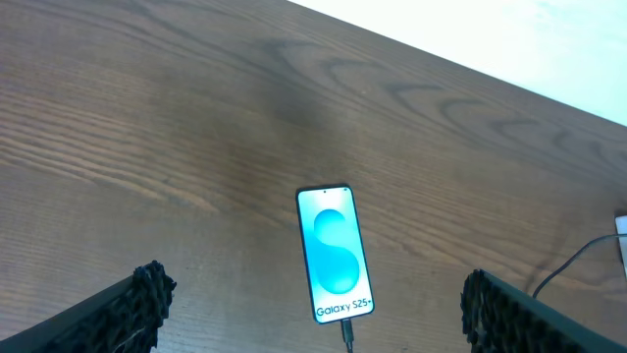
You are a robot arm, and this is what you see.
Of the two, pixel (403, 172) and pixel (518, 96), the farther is pixel (518, 96).
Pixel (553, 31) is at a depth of 0.472 m.
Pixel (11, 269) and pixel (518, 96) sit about 0.756 m from each other.
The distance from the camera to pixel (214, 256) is 0.358 m.
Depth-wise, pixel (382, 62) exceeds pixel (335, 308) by 0.144 m.
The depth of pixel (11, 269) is 0.307 m.
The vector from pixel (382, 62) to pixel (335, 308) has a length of 0.375 m.
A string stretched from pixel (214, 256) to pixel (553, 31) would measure 0.576 m.
